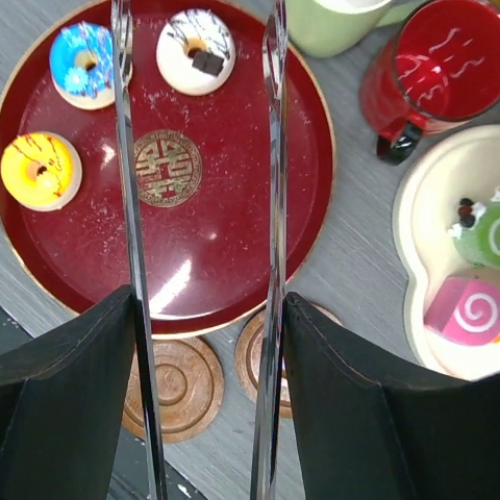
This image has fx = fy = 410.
Question: If the red mug seen at 448,57 is nudged a bit to the right in the camera view, does the horizontal gap between it and the white donut seen at 198,50 shrink?
A. no
B. yes
Answer: A

Question: If I nudge the pink roll cake seen at 469,310 horizontally to decrease its separation from the gripper, does it move right or left?
A. right
B. left
Answer: B

Question: To approach the white donut seen at 198,50 from the side away from the green roll cake seen at 493,234, do I come in from the right or left, in the camera view?
A. left
B. right
Answer: A

Question: Cropping in from just one edge, from which edge, bottom or top, would the red mug seen at 448,57 survive longer than the green roll cake seen at 493,234?
A. top
B. bottom
Answer: B

Question: Numbering them 1 and 2 from the right in this photo, which gets number 1, the pink roll cake seen at 469,310 or the yellow donut seen at 39,170?
A. the pink roll cake
B. the yellow donut
Answer: A

Question: If columns are counted from the image's right edge, is the blue donut seen at 85,65's column number minus the red mug seen at 448,57's positive or negative?
A. positive
B. negative
Answer: A

